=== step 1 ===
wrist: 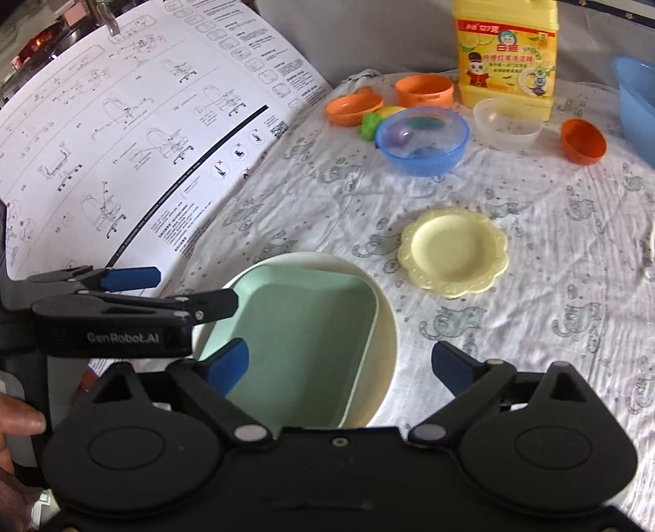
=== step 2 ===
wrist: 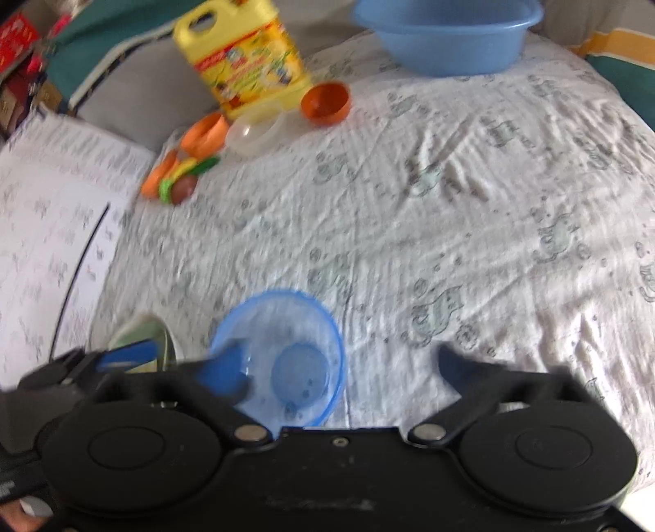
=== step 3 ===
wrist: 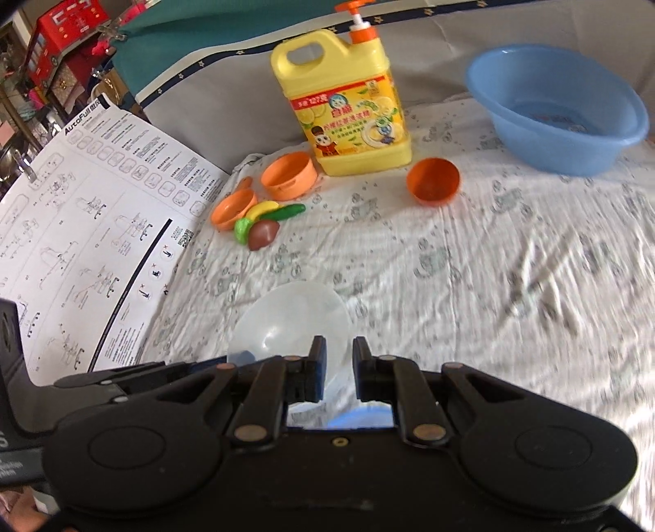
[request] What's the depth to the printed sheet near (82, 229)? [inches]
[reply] Looking through the camera, the printed sheet near (82, 229) is about 17.6 inches away.
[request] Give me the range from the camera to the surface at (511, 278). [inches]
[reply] Looking through the camera, the surface at (511, 278) is about 10.7 inches away.
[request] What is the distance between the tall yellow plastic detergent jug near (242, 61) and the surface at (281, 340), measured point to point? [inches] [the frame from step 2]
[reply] As the crow flies, the tall yellow plastic detergent jug near (242, 61) to the surface at (281, 340) is 15.0 inches.
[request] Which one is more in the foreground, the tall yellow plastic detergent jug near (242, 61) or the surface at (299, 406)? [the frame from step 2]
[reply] Out of the tall yellow plastic detergent jug near (242, 61) and the surface at (299, 406), closest to the camera is the surface at (299, 406).
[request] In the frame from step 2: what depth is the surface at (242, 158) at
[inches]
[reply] The surface at (242, 158) is at a depth of 15.8 inches.
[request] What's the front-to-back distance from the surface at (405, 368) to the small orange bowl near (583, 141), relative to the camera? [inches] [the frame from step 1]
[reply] Relative to the surface at (405, 368), the small orange bowl near (583, 141) is further back by 2.2 inches.
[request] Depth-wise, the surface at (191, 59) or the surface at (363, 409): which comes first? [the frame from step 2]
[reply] Between the surface at (191, 59) and the surface at (363, 409), the one that comes first in depth is the surface at (363, 409).
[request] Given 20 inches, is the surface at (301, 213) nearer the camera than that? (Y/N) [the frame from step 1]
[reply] Y.
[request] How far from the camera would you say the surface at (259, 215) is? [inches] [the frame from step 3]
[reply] The distance from the camera to the surface at (259, 215) is 18.2 inches.
